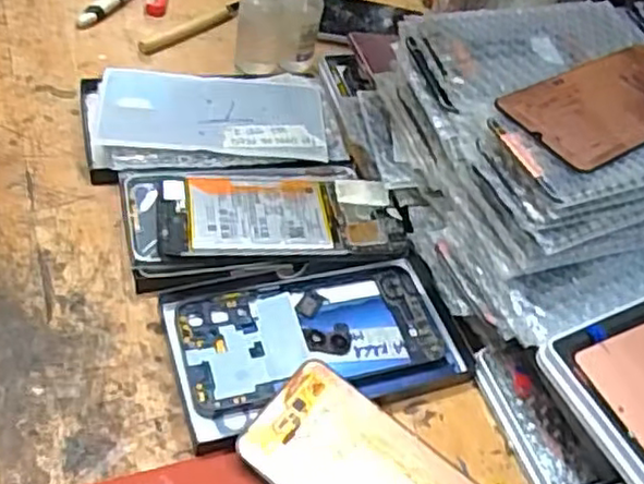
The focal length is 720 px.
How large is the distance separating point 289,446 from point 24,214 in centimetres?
23.2

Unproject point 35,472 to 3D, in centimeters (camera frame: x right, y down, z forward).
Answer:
(-14.1, 11.3, 37.7)

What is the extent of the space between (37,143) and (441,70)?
0.946 feet

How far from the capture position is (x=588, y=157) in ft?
1.27

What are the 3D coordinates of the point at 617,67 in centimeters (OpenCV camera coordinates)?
(19.2, -11.4, 45.2)

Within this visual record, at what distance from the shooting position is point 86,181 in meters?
0.51

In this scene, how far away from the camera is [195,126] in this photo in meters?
0.52

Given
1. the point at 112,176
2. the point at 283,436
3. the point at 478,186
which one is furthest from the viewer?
the point at 112,176

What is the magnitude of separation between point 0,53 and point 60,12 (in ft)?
0.24

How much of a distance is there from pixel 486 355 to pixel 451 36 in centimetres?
20.5

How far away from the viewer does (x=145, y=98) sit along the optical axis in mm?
529

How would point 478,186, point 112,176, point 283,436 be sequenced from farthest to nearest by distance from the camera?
point 112,176
point 478,186
point 283,436

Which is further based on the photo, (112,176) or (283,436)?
(112,176)

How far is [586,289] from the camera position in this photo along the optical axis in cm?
42.9

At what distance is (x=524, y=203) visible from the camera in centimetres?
39.2

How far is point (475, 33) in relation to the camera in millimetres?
463

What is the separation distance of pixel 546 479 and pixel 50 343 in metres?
0.29

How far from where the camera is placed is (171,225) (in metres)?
0.46

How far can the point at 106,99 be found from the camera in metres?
0.52

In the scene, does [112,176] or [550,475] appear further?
[112,176]

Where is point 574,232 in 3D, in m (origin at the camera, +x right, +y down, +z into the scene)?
(0.140, -0.006, 0.394)

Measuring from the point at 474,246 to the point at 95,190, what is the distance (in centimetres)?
25.8
